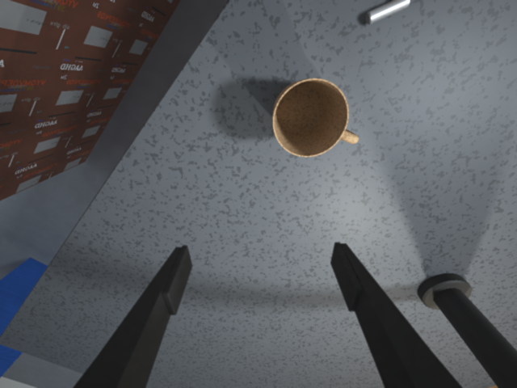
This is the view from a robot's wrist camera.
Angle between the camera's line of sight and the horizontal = 61°
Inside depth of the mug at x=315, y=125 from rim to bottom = 7.7 centimetres
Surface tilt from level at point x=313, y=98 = 0°
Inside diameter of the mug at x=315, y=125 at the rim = 7.1 centimetres
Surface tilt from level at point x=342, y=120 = 89°
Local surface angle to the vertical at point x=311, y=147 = 2°
